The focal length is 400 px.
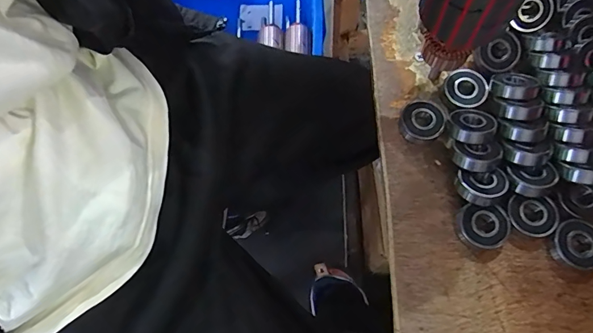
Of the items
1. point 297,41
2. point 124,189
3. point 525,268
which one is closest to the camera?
point 525,268

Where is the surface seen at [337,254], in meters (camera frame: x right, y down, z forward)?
(0.102, 0.216, 0.979)

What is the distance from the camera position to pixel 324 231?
102.2 centimetres

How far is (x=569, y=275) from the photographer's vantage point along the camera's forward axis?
243 mm

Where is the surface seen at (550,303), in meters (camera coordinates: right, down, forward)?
(0.154, 0.083, 0.239)

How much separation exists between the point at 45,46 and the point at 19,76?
0.076 feet

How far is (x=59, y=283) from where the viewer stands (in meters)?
0.279

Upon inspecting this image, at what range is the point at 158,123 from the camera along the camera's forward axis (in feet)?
1.157

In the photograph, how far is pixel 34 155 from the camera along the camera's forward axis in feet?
0.883

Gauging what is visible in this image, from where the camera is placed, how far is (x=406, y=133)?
0.918 ft

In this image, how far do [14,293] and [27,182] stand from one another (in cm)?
7.7

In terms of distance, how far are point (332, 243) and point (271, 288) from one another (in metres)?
0.611

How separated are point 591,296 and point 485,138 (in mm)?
114

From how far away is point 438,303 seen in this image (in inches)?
9.57

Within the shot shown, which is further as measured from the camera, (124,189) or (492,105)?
(124,189)

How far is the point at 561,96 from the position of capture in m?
0.262

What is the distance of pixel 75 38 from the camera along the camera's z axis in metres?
0.278

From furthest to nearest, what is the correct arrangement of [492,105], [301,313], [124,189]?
[301,313]
[124,189]
[492,105]

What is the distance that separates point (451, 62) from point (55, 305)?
330mm

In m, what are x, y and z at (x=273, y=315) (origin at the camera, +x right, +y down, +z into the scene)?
(-0.021, 0.139, 0.376)

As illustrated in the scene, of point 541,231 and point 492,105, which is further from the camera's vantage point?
point 492,105

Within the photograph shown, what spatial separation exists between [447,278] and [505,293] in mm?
35

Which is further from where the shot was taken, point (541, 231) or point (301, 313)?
point (301, 313)
